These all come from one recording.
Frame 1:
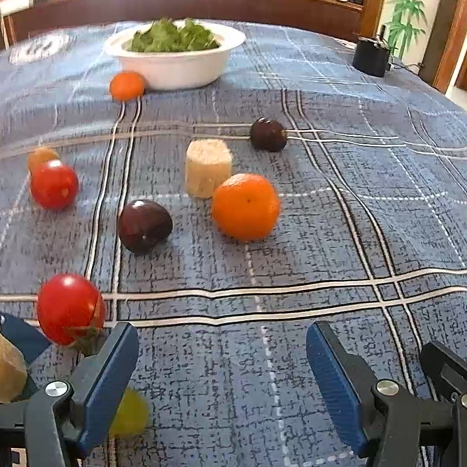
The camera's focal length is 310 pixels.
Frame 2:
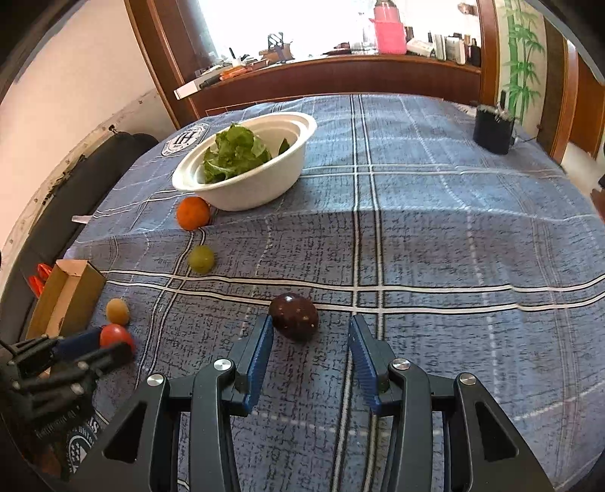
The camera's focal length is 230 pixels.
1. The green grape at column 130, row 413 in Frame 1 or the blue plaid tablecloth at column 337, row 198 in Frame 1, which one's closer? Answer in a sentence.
It's the green grape.
